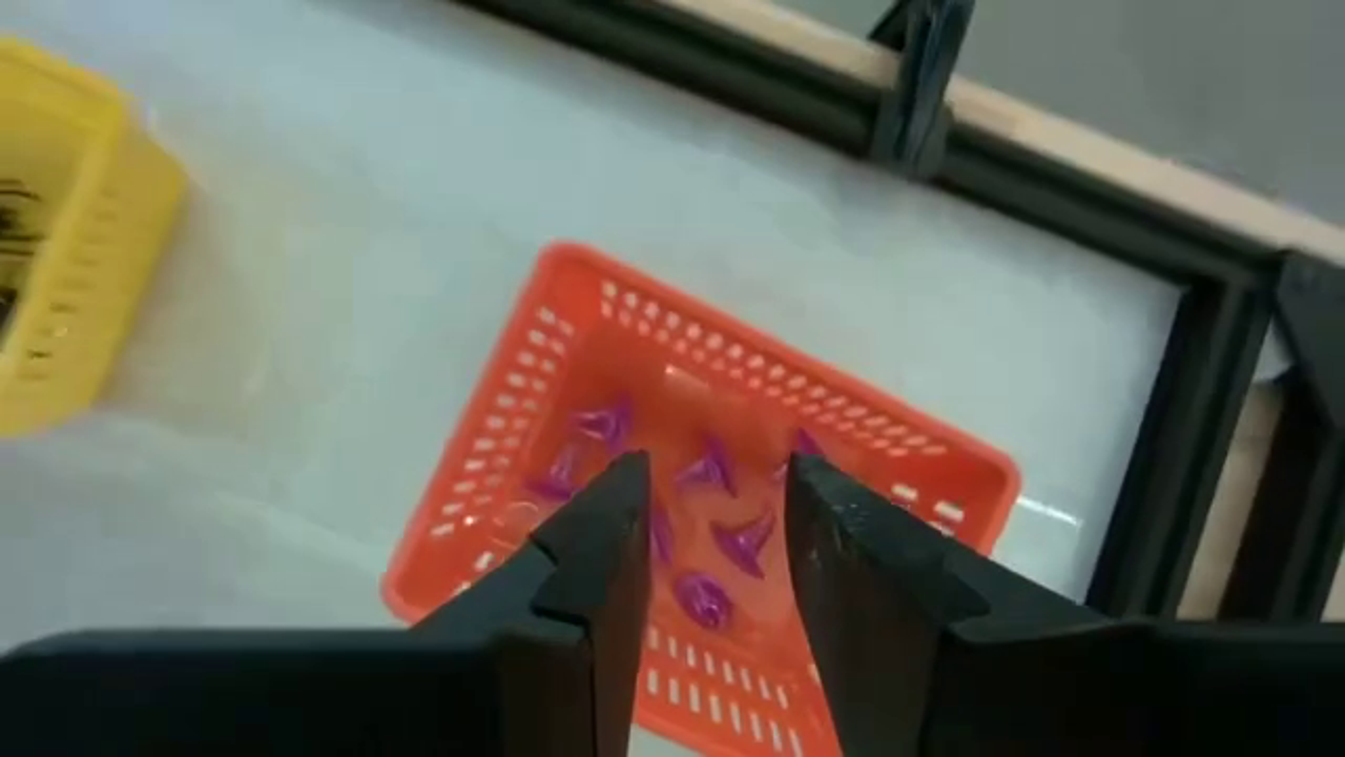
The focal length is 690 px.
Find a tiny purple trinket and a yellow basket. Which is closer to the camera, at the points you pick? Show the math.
Tiny purple trinket: at (702, 598), depth: about 24.6 cm
Yellow basket: at (91, 179), depth: about 17.9 cm
Depths: 17.9 < 24.6
Closer to the camera: yellow basket
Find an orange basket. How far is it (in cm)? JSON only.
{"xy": [623, 360], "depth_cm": 24.3}
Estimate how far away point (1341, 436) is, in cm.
24.4
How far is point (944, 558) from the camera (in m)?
0.072
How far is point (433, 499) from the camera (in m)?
0.186
